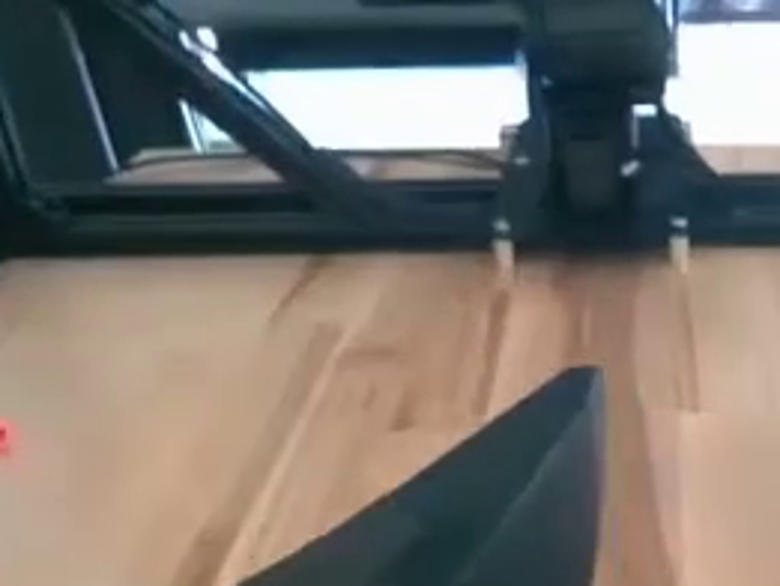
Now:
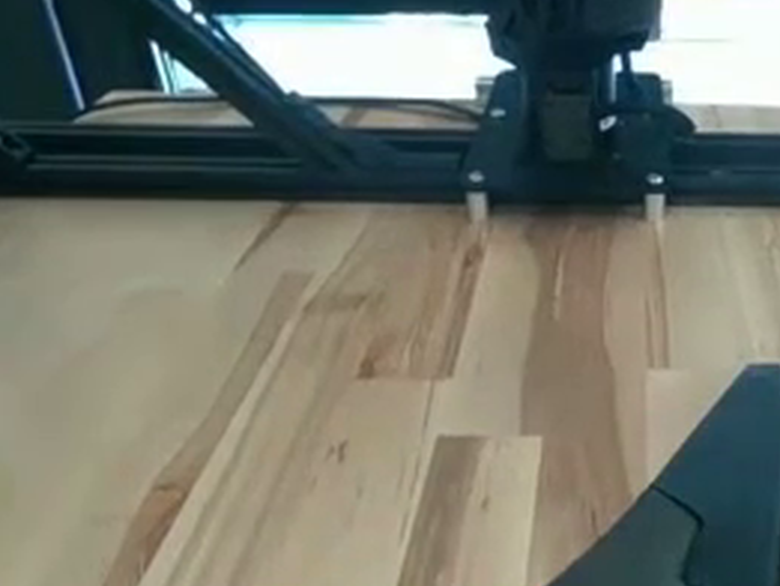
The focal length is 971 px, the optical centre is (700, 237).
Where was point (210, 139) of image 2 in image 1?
[241, 195]
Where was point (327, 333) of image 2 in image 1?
[359, 385]
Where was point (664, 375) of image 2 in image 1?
[696, 418]
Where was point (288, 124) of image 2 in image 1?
[316, 178]
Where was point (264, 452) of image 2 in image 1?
[301, 507]
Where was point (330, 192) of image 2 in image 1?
[359, 244]
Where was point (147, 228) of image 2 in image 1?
[182, 285]
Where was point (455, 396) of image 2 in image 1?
hidden
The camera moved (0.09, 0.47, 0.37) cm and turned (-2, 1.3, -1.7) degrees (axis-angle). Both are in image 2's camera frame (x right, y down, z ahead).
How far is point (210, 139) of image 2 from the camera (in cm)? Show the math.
Match in image 1: (241, 195)
Lens distortion: small
Without the rotation = (241, 195) rotated by (2, -1.3, 1.7) degrees = (215, 146)
Disparity in y = 146 - 139 = 7 px, too small to triangulate
Depth by eye ≈ 61.3 cm
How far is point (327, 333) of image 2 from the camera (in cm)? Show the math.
Match in image 1: (359, 385)
Lens distortion: small
Without the rotation = (359, 385) rotated by (2, -1.3, 1.7) degrees = (332, 341)
Disparity in y = 341 - 333 = 8 px, too small to triangulate
Depth by eye ≈ 46.6 cm
